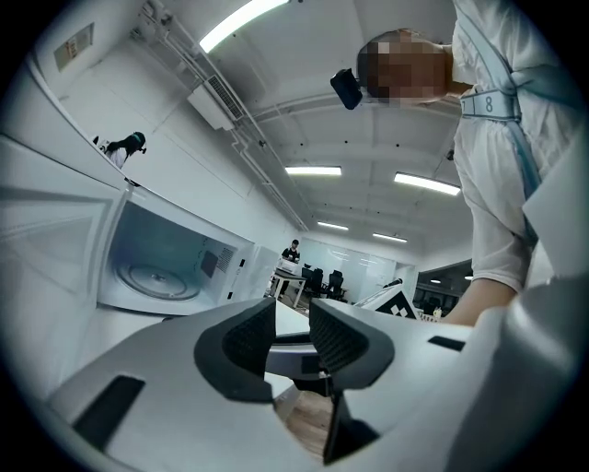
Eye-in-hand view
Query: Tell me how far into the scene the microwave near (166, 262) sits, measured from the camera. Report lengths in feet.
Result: 1.3
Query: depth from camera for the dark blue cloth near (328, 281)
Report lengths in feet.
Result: not in this picture
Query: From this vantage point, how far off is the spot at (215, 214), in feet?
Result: 9.6
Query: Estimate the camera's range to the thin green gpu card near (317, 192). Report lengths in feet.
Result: no thin green gpu card in view
